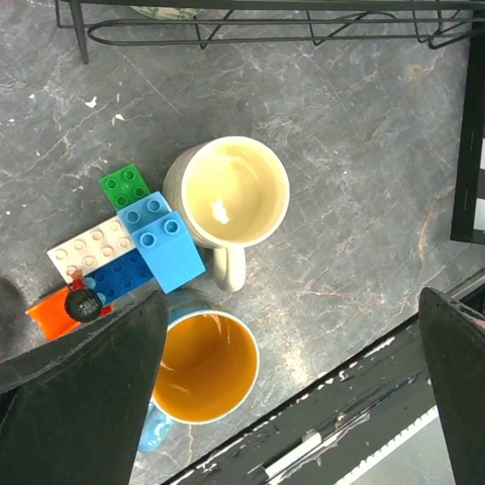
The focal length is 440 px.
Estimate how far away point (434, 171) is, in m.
0.534
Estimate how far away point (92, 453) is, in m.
0.094
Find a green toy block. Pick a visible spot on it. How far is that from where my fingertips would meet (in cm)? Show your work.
Where the fingertips would meet: pixel (291, 298), depth ≈ 14.9 cm
Green toy block: pixel (124, 187), depth ≈ 36.3 cm
Forward = object depth − fingertip depth = 36.3 − 14.9 = 21.4 cm
Right of the fingertips ≈ -14.1 cm
Down from the fingertips ≈ -6.6 cm
Straight-line distance = √(forward² + right² + down²) = √(21.4² + (-14.1)² + (-6.6)²) = 26.5 cm
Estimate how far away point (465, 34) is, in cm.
49.2
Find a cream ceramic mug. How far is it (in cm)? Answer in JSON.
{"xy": [225, 187], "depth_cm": 43.1}
